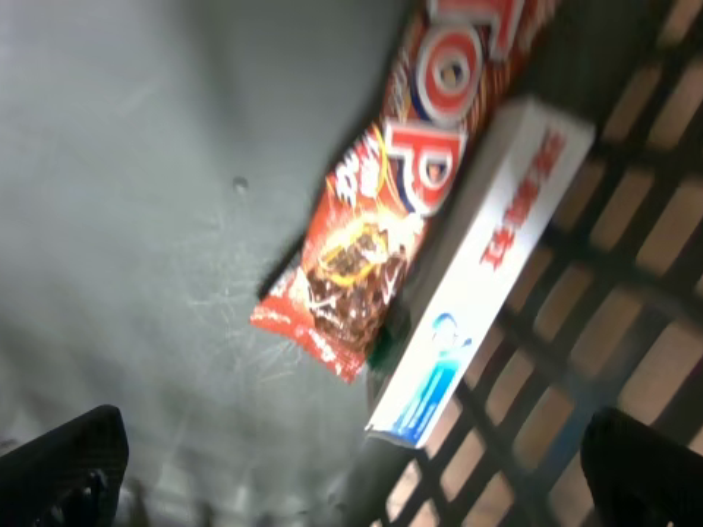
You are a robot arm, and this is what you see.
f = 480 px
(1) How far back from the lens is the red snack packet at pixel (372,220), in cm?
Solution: 18.6 cm
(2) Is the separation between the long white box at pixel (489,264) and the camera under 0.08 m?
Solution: no
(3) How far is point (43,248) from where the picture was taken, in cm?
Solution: 19.8 cm
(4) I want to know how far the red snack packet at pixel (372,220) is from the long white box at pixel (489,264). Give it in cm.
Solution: 5.0 cm
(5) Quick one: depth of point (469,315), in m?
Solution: 0.162 m
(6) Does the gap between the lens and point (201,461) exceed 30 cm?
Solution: no
